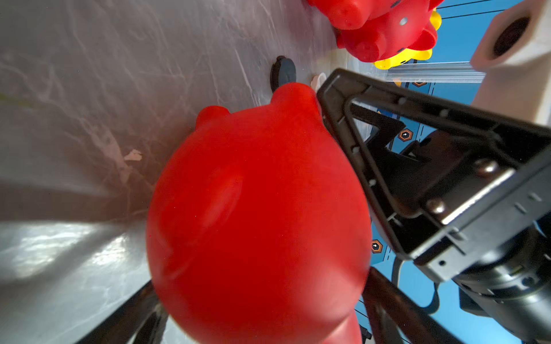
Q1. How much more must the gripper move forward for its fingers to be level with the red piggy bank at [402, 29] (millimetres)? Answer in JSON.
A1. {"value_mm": 178}

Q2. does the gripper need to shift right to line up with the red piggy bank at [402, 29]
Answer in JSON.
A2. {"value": true}

